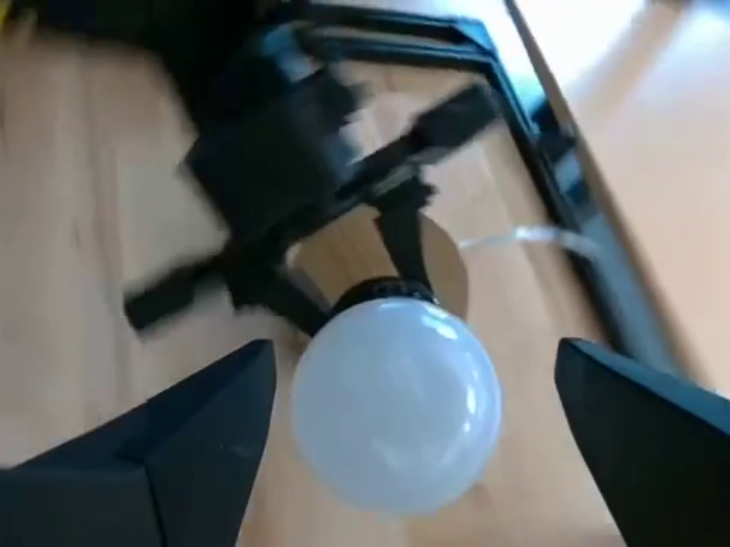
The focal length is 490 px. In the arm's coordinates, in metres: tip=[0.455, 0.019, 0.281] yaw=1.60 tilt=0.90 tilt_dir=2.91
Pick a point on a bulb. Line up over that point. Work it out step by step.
Bulb: at (396, 385)
Where the gripper would land: (368, 398)
Gap right in the picture ≈ 0.007 m
Gap up in the picture ≈ 0.004 m
Picture right, in the arm's axes = (cos(yaw), sin(yaw)) = (cos(1.60), sin(1.60)) = (-0.029, 1.000)
Picture up, in the arm's axes = (-sin(yaw), cos(yaw)) = (-1.000, -0.029)
Move = gap right × picture right + gap up × picture up = 0.007 × (-0.029, 1.000) + 0.004 × (-1.000, -0.029) = (-0.004, 0.007) m
Target = tip + move = (0.455, 0.019) + (-0.004, 0.007) = (0.451, 0.026) m
Length of the move = √((-0.004)² + 0.007²) = 0.008 m
Lined up before the move (within 0.02 m)? 0.008 < 0.02, so yes
